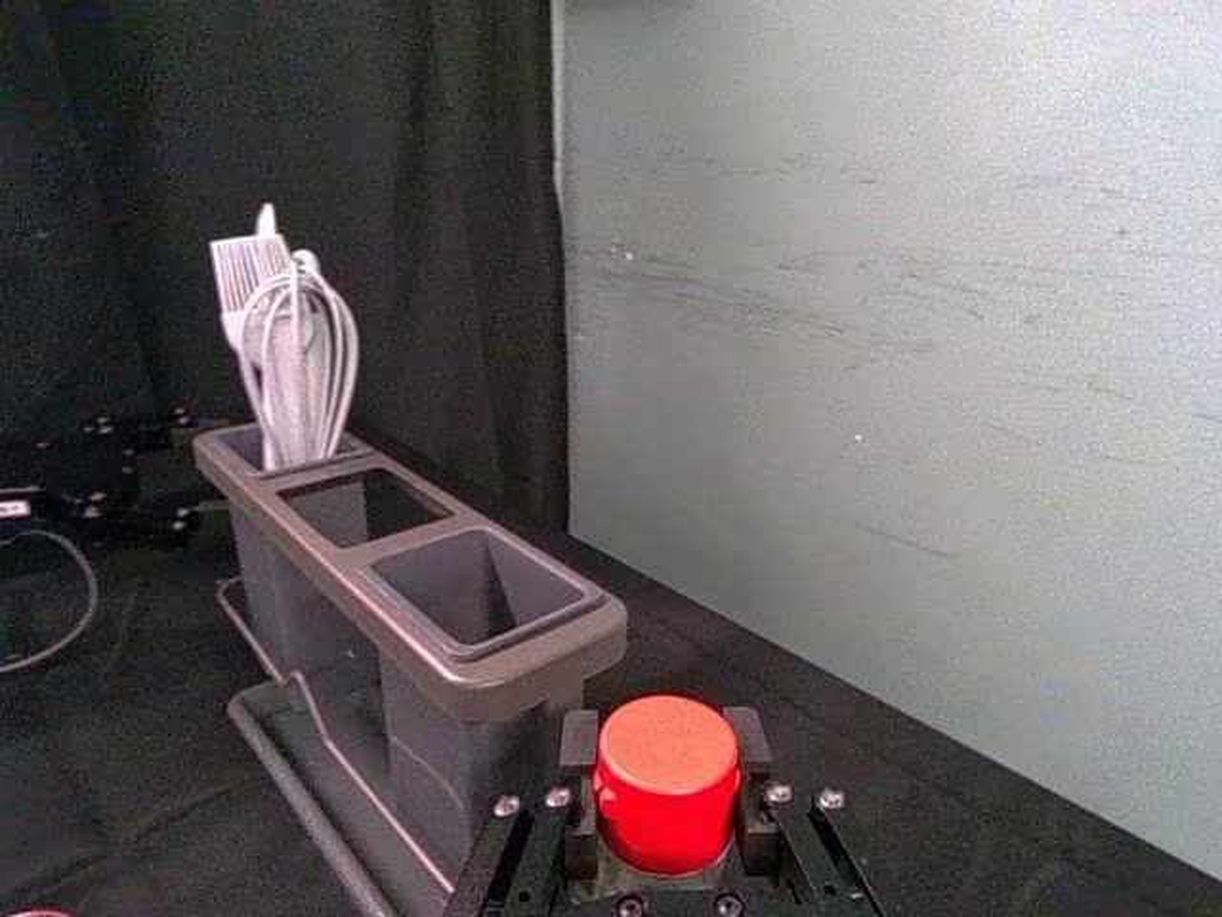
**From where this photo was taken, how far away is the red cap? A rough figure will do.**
5 in

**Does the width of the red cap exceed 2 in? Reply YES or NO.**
NO

